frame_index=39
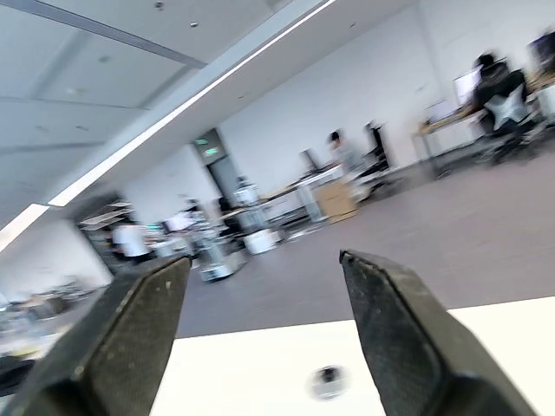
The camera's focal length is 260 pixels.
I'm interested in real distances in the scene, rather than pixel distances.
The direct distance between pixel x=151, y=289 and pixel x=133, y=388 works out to 1 in.
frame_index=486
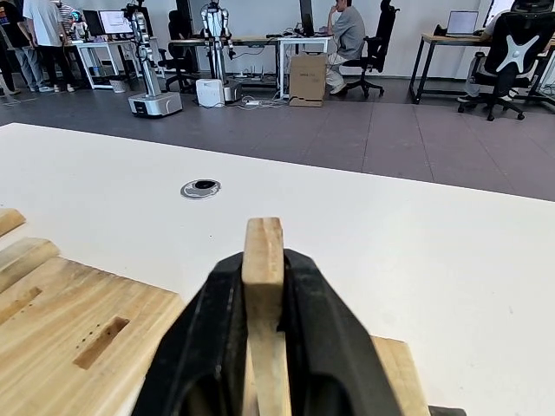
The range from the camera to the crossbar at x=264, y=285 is 3 in.
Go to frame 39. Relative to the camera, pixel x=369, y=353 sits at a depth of 3 in.
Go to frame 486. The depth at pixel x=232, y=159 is 14 in.
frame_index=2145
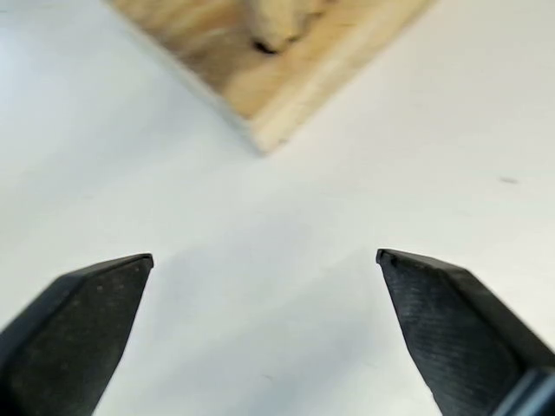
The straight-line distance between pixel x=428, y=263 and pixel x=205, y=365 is 4 in.
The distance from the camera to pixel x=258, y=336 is 4 in.
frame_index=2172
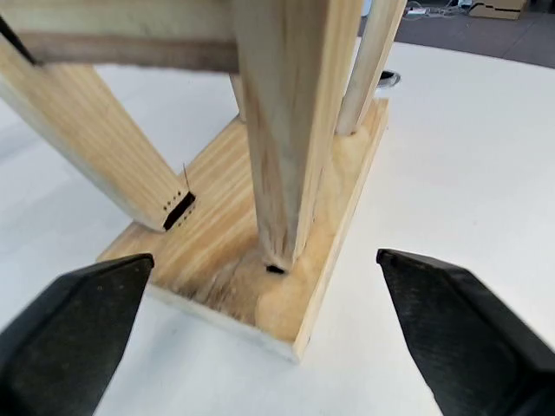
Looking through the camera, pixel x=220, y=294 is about 5 in away.
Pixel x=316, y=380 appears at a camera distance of 5 in.
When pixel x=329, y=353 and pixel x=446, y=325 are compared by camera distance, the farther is pixel x=329, y=353.
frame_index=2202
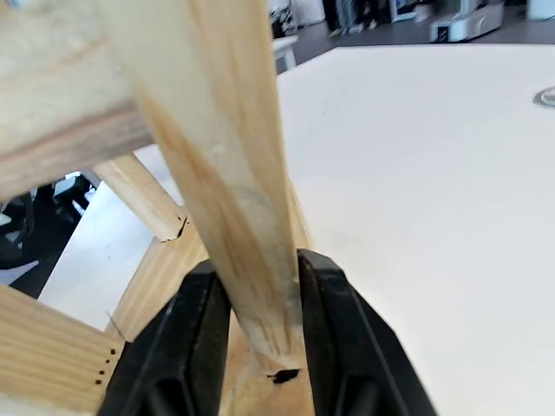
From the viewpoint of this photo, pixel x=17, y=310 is 5 in away.
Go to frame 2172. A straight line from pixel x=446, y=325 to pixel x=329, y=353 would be 3 in long.
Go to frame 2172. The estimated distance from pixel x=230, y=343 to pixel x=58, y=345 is 4 in.
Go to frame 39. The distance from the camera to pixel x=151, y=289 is 3 in.
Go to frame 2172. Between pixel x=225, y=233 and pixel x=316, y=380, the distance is 4 in.
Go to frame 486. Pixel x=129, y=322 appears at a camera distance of 6 in.
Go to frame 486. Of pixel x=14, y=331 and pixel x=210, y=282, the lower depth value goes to pixel x=210, y=282.
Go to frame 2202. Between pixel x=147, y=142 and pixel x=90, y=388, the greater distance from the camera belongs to pixel x=90, y=388.
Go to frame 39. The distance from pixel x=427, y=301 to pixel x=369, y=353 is 1 in.
